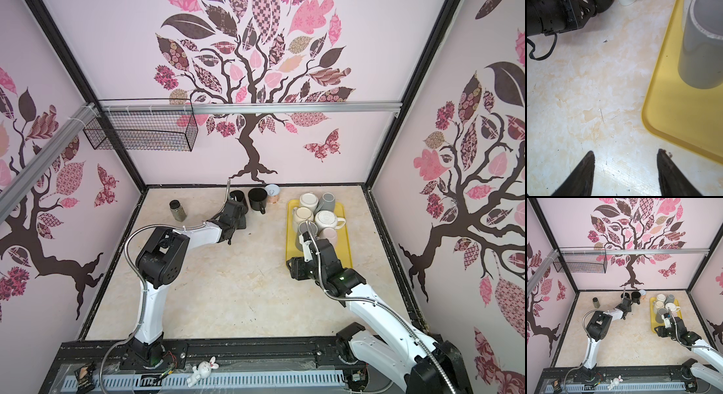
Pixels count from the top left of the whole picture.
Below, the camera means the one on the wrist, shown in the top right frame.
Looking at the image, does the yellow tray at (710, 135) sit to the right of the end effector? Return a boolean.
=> True
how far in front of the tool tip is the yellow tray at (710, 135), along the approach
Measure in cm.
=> 6.0 centimetres.
